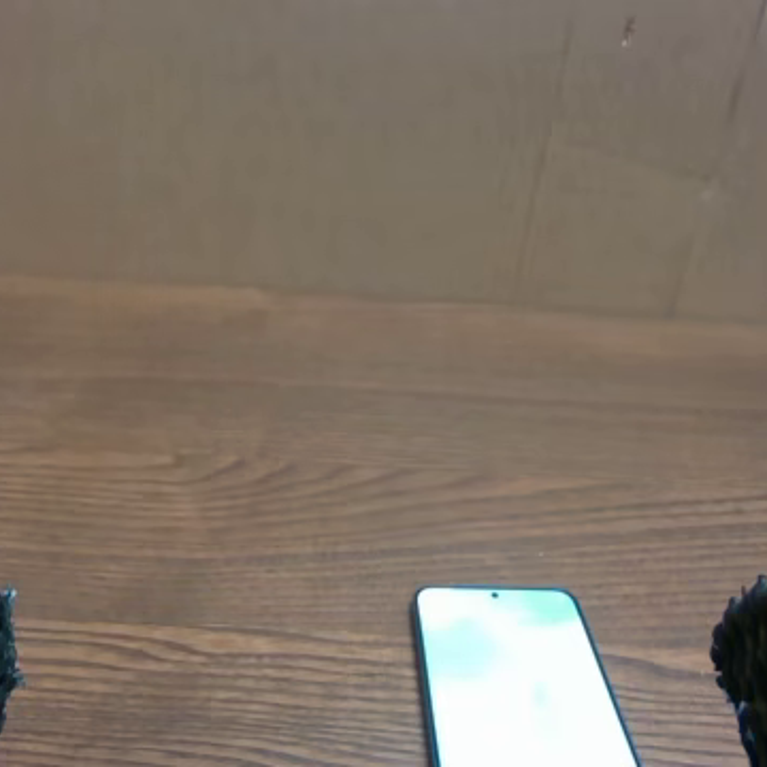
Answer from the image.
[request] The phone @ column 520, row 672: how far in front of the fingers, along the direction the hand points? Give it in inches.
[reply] Approx. 5.3 in.
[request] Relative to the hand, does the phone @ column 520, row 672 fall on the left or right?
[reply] Right.
